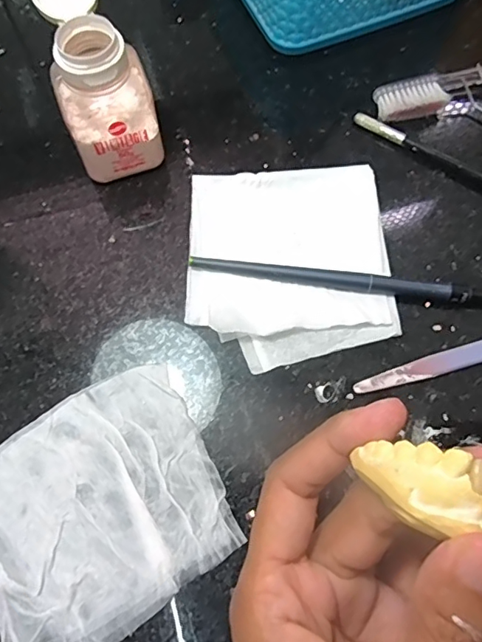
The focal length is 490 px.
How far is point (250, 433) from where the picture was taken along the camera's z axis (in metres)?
0.21

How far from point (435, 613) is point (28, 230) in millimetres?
230

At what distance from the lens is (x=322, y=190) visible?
24.2 cm

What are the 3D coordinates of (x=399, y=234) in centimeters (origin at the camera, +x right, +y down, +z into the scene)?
(7.8, -4.3, 24.7)

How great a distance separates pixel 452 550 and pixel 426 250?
154 mm

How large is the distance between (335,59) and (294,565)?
26.4cm

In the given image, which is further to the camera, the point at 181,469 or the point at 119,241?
the point at 119,241

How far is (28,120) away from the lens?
10.56 inches

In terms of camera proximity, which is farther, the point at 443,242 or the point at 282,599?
the point at 443,242

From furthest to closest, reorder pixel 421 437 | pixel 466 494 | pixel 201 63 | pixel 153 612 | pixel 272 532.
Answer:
pixel 201 63 > pixel 421 437 > pixel 153 612 > pixel 272 532 > pixel 466 494

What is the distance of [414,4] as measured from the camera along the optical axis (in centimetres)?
28.6

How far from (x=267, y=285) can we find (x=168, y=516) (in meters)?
0.11

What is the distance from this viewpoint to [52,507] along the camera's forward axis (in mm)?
202

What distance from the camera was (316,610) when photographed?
154mm

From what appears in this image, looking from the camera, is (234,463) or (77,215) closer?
(234,463)

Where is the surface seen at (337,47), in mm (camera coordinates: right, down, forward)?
(55, -158, 287)

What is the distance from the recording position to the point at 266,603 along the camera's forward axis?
0.487 feet

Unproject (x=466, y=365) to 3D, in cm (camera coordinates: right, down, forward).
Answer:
(10.0, 2.0, 22.4)

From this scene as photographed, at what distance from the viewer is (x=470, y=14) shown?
0.30 m

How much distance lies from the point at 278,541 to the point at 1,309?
0.16 meters

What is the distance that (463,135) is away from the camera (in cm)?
26.9

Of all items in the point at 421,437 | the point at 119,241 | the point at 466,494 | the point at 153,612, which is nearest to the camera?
the point at 466,494

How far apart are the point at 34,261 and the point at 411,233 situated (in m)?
0.19
